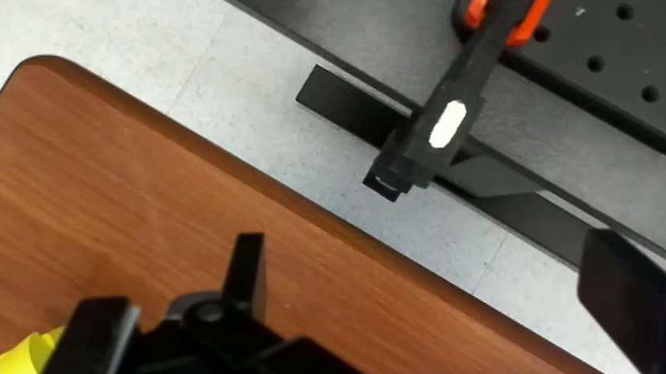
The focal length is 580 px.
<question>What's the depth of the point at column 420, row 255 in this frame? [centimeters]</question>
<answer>102.9 cm</answer>
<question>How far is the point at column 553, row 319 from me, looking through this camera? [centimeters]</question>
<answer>101.7 cm</answer>
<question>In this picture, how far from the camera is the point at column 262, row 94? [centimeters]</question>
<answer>111.0 cm</answer>
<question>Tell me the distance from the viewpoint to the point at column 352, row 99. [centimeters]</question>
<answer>108.4 cm</answer>
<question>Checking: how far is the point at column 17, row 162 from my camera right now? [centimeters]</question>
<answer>27.3 cm</answer>
